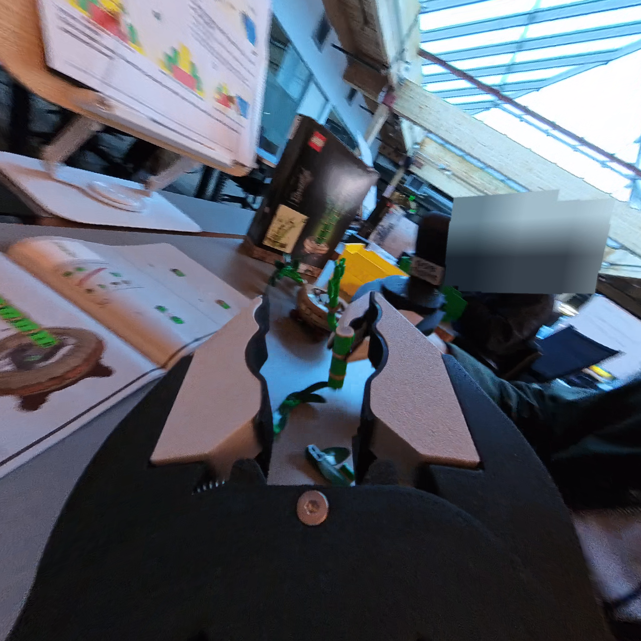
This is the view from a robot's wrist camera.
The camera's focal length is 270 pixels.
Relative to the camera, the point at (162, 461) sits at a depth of 6 cm.
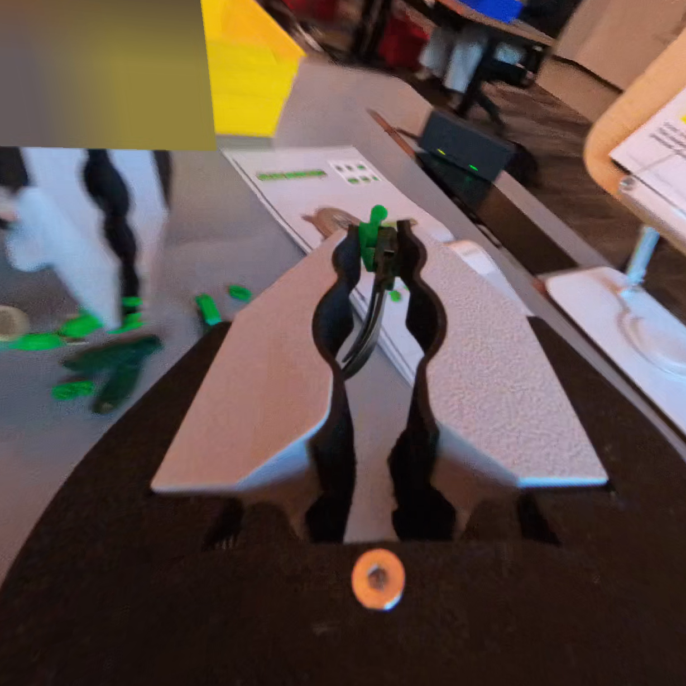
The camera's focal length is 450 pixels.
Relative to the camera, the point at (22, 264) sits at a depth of 22 cm.
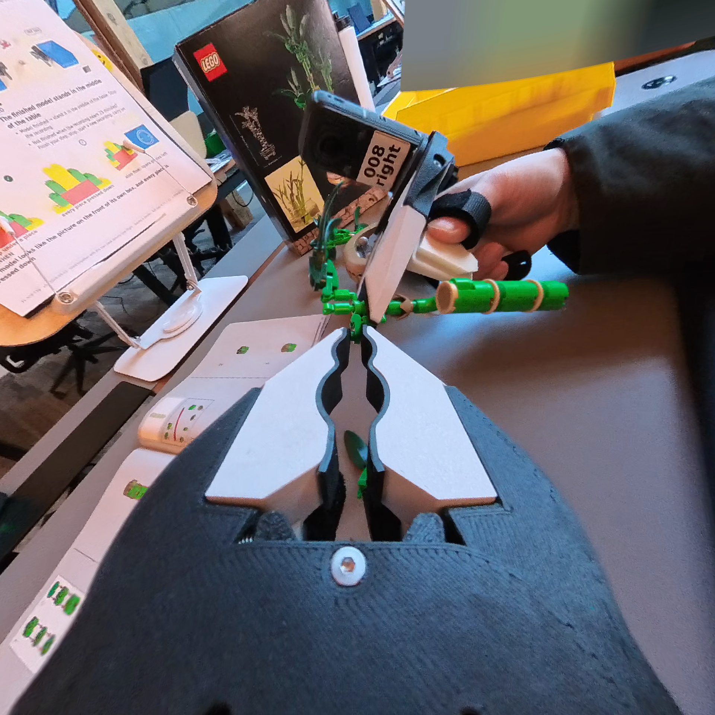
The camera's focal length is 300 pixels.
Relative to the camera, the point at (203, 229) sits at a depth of 262 cm.
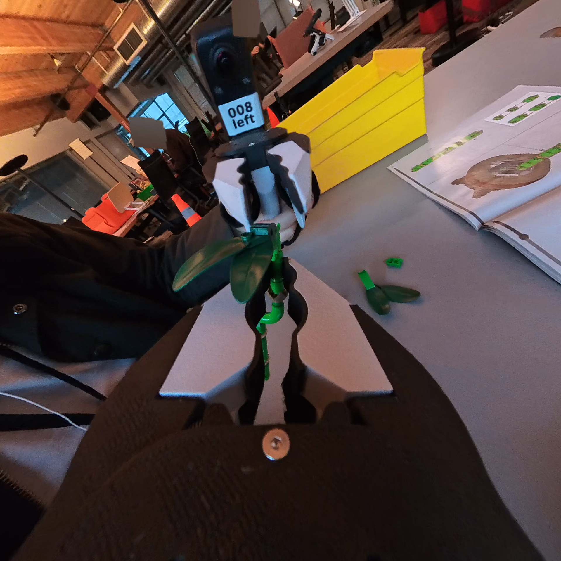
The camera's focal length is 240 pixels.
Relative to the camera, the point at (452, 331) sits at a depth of 17 cm.
